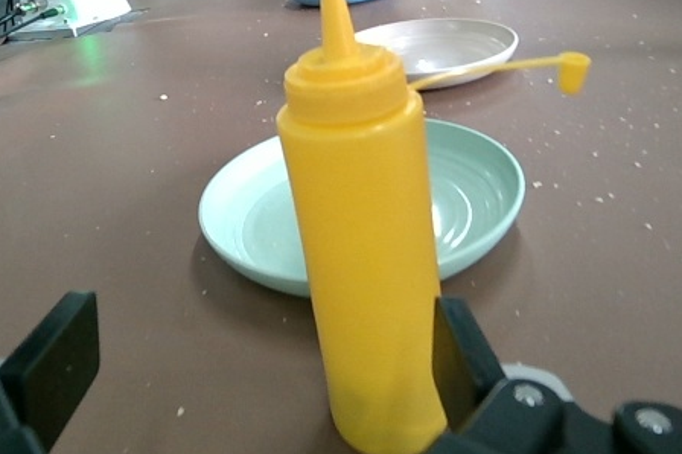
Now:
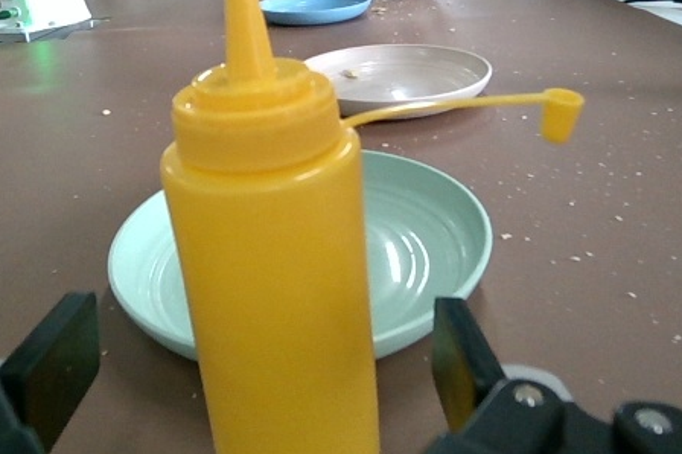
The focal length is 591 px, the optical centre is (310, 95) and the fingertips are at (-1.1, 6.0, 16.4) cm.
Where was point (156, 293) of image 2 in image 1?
[240, 242]
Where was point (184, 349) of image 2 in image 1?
[274, 281]
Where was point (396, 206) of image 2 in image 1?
[438, 164]
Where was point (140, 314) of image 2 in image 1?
[235, 257]
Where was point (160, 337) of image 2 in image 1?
[253, 273]
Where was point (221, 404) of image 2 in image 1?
[327, 312]
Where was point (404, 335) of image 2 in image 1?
[456, 262]
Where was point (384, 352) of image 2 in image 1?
[440, 276]
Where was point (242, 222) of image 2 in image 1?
[344, 159]
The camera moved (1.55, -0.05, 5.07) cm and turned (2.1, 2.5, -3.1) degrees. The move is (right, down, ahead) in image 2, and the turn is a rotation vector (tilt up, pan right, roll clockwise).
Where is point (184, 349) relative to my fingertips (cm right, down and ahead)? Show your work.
In image 1: (274, 281)
Lens distortion: small
Corrected for the turn = (274, 281) rotated by (-2.1, -2.5, 3.1) degrees = (237, 303)
Shift in x = 237 - 184 = 53 px
Pixels from centre = 237 - 310 = -73 px
Depth = (focal length × move right - pixels from centre × move ahead) / shift = (591 × 1.55 - (-73) × 5.07) / 53 = (916.05 - (-370.11)) / 53 = 1286.16 / 53 = 24.3 cm
Right of the camera = (x - centre x) × depth / focal length = (184 - 310) × 24.3 / 591 = -5.2 cm
Down from the camera = (y - centre y) × depth / focal length = (349 - 95) × 24.3 / 591 = 10.4 cm
Offset = (right, down, depth) - fingertips = (-5.2, 10.4, 24.3) - (-1.1, 6.0, 16.4) = (-4.1, 4.4, 7.9) cm
If I closed now, would that point be between the fingertips? no
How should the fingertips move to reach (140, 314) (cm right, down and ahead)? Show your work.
In image 1: (235, 257)
Lens distortion: small
Corrected for the turn = (235, 257) rotated by (-2.1, -2.5, 3.1) degrees = (198, 277)
Shift in x = 198 - 140 = 58 px
Pixels from centre = 198 - 310 = -112 px
Depth = (focal length × move right - pixels from centre × move ahead) / shift = (591 × 1.55 - (-112) × 5.07) / 58 = (916.05 - (-567.84)) / 58 = 1483.89 / 58 = 25.6 cm
Right of the camera = (x - centre x) × depth / focal length = (140 - 310) × 25.6 / 591 = -7.4 cm
Down from the camera = (y - centre y) × depth / focal length = (314 - 95) × 25.6 / 591 = 9.5 cm
Offset = (right, down, depth) - fingertips = (-7.4, 9.5, 25.6) - (-1.1, 6.0, 16.4) = (-6.3, 3.5, 9.2) cm
If I closed now, would that point be between the fingertips? no
